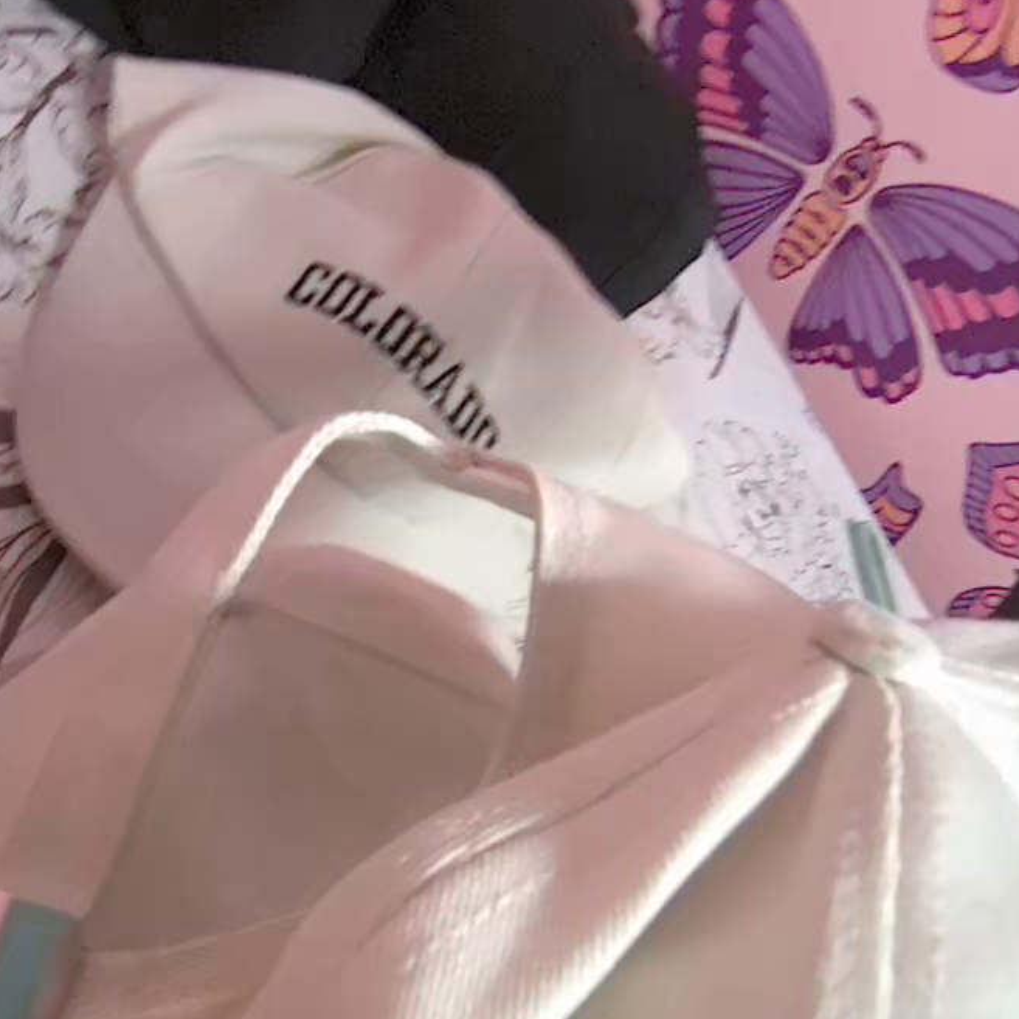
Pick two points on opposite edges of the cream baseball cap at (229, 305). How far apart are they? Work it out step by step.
Real span ~ 17.2 cm
Opposite edges: (28, 334), (568, 259)
Apparent span = sqrt((568 - 28)**2 + (334 - 259)**2) = 545 px
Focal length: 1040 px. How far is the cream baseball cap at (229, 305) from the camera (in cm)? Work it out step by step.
Depth = focal length * real span / apparent span = 1040 * 17.2 / 545 = 32.8 cm
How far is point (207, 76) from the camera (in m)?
0.329
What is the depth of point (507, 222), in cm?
33.5
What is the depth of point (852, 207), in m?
0.643
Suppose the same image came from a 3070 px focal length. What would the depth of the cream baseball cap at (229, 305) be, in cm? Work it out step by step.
Depth = focal length * real span / apparent span = 3070 * 17.2 / 545 = 96.9 cm
